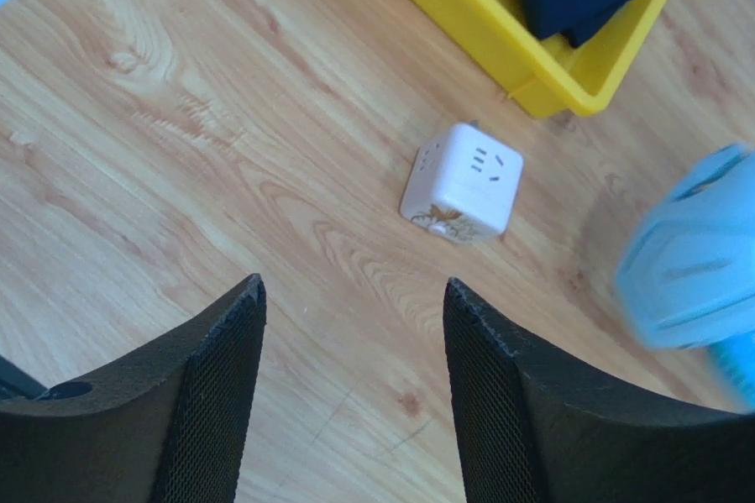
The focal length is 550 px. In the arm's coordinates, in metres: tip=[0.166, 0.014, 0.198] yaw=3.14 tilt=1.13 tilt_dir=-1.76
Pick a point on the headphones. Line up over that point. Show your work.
Headphones: pixel (743, 276)
Spot straight below the gripper: (233, 322)
Error right in the image ≈ 0.262 m
Error up in the image ≈ 0.026 m
Image right, in the arm's axes = (cos(yaw), sin(yaw)) = (cos(3.14), sin(3.14)) = (-1.000, 0.002)
Image up, in the arm's axes = (-sin(yaw), cos(yaw)) = (-0.002, -1.000)
Move = error right × image right + error up × image up = 0.262 × (-1.000, 0.002) + 0.026 × (-0.002, -1.000) = (-0.262, -0.025) m
Goal = tip + move = (0.166, 0.014) + (-0.262, -0.025) = (-0.096, -0.011) m
Distance to move = √((-0.262)² + (-0.025)²) = 0.263 m
Lined up before moving (within 0.02 m)? 0.263 ≥ 0.02, so no
